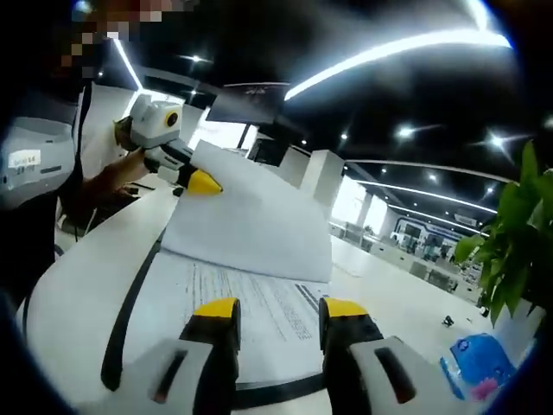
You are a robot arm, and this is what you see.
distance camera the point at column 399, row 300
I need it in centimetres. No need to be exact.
34 centimetres
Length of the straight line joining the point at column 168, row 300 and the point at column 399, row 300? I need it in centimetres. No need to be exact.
47 centimetres
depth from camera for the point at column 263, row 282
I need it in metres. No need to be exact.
0.25 metres
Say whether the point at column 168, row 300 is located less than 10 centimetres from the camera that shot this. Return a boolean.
False
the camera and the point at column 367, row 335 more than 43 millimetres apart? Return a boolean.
True
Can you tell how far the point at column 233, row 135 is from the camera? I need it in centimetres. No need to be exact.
454 centimetres
